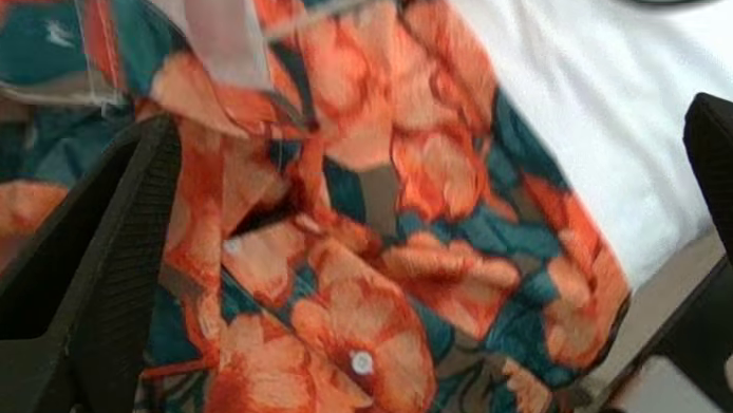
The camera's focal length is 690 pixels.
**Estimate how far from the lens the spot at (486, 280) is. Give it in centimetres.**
44.4 centimetres

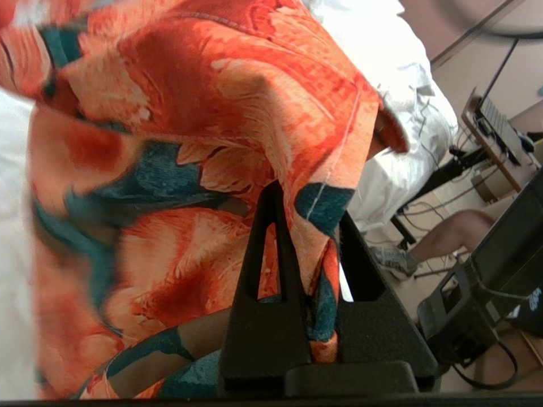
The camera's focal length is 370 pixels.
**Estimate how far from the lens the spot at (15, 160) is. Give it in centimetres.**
40.0 centimetres

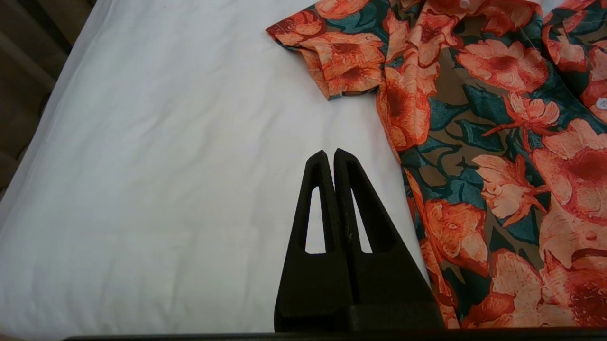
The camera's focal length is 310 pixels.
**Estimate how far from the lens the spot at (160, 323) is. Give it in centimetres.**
27.3 centimetres

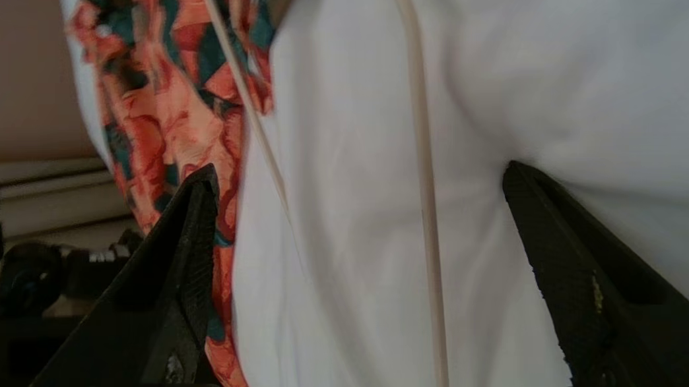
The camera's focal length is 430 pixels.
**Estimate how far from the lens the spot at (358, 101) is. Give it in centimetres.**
13.7 centimetres

